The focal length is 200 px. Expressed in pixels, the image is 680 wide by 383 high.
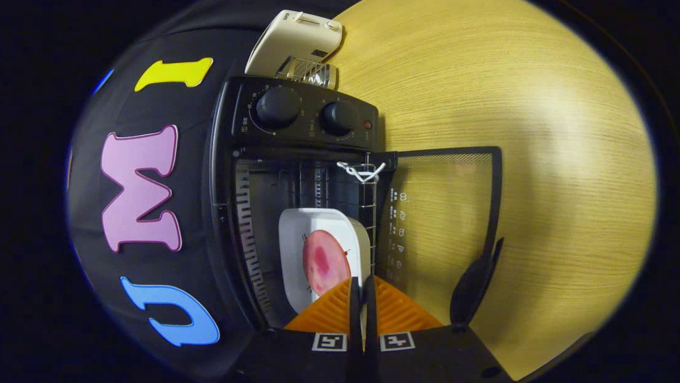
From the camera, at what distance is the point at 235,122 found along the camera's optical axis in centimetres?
12.4

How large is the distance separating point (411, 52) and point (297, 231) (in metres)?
0.31

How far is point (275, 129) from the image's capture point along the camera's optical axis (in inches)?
5.54

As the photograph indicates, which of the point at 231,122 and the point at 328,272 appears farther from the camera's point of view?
the point at 328,272

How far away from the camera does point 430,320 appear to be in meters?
0.07

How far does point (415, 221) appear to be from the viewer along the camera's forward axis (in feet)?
0.66

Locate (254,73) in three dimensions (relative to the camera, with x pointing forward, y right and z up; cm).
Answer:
(29.7, -18.0, 26.3)

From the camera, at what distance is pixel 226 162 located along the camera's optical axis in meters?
0.13

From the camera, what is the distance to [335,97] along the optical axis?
0.17 meters

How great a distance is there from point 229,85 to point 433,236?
9.70 inches

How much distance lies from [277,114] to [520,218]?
22.0 cm

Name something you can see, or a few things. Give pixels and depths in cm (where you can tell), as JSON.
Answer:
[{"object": "open door", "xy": [443, 215], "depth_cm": 17.6}, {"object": "toaster oven", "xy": [285, 154], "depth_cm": 15.2}, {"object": "food", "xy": [324, 262]}]

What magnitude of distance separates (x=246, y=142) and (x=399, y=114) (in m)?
0.17

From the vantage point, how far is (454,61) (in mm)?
151

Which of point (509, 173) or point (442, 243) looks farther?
point (442, 243)

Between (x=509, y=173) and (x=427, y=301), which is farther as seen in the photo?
(x=427, y=301)

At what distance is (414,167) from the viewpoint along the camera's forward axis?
202mm

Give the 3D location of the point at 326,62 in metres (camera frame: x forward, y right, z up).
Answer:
(0.340, -0.040, 0.316)
